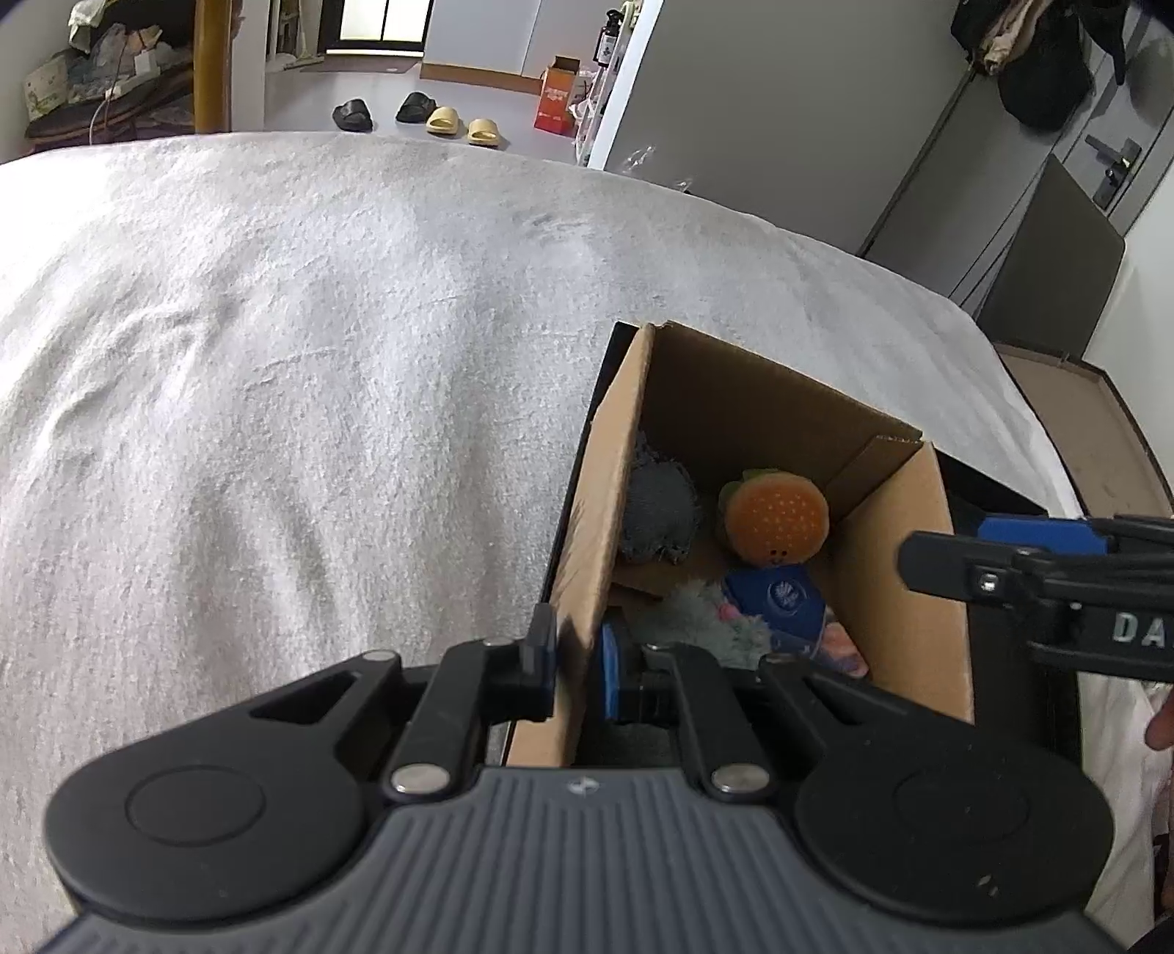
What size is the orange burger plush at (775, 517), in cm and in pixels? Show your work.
Physical size ≈ 4.2 cm
Endpoints: (771, 472), (780, 564)
Apparent size = √((780 - 771)² + (564 - 472)²) = 92 px
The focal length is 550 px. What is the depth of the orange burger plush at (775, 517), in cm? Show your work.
Distance = focal length × physical size / apparent size = 550 × 4.2 / 92 = 25.1 cm
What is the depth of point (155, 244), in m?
0.308
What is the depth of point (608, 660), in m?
0.103
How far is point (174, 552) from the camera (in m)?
0.191
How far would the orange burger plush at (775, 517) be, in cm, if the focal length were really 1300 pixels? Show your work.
Distance = focal length × physical size / apparent size = 1300 × 4.2 / 92 = 59.3 cm
